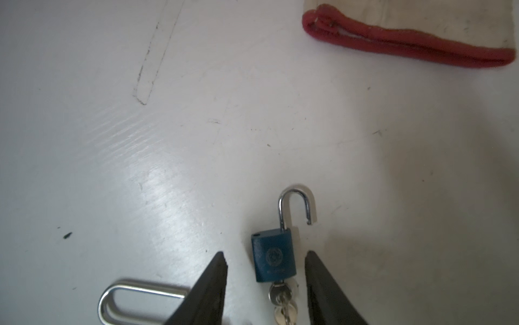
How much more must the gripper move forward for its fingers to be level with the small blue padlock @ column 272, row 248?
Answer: 11 mm
